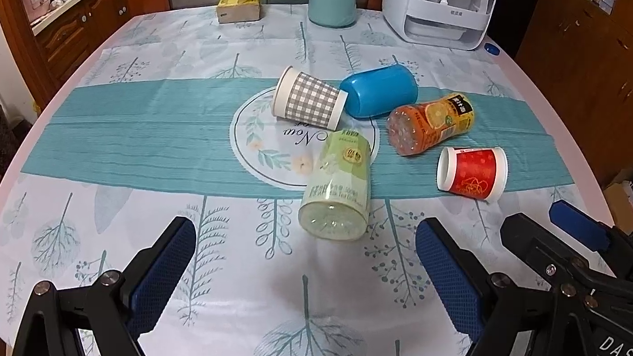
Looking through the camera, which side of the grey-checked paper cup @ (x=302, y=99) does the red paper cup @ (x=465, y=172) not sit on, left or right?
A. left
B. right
A. left
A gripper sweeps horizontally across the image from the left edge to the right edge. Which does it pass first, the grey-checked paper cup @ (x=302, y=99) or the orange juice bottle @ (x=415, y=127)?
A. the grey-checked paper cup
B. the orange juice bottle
A. the grey-checked paper cup
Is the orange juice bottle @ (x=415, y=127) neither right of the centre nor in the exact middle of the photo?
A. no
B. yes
A. no
